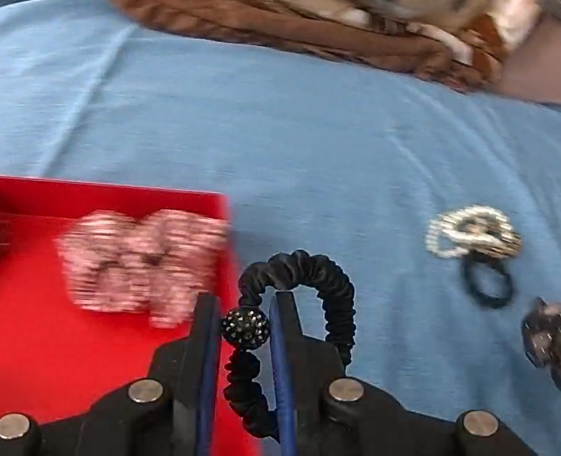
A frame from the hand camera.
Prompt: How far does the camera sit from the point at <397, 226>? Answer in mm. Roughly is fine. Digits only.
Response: 352

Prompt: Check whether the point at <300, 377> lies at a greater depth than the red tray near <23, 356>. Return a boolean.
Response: False

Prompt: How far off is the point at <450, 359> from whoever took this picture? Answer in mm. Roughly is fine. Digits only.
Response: 280

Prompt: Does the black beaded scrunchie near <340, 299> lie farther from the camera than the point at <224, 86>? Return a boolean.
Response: False

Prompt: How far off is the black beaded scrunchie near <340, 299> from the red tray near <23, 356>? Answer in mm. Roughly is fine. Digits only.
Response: 177

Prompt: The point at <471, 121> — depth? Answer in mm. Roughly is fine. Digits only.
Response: 498

